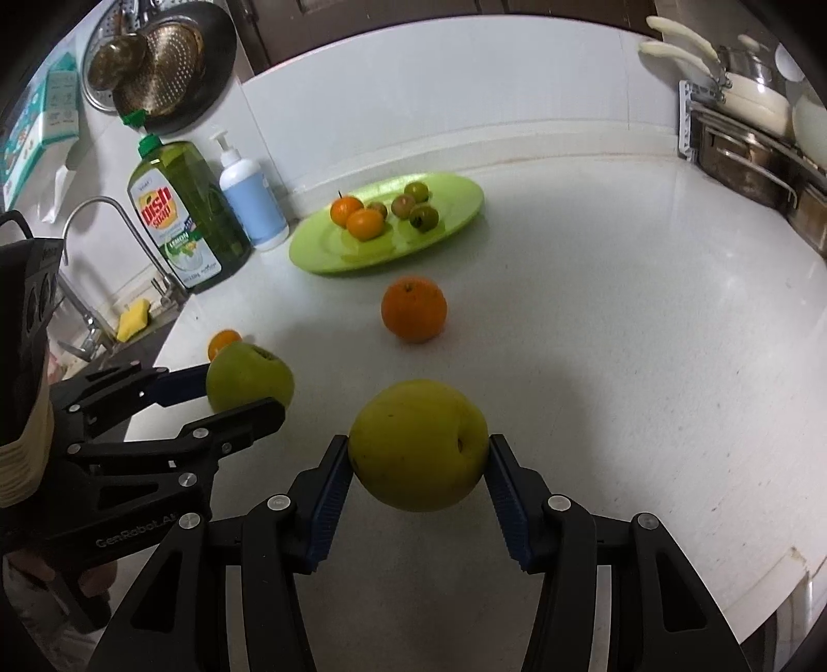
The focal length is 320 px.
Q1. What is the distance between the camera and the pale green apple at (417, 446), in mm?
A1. 96 mm

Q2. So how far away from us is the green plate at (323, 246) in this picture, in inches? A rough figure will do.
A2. 13 in

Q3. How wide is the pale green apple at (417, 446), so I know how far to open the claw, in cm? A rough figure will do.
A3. 5 cm

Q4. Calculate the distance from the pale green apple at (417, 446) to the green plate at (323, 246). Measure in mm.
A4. 297 mm

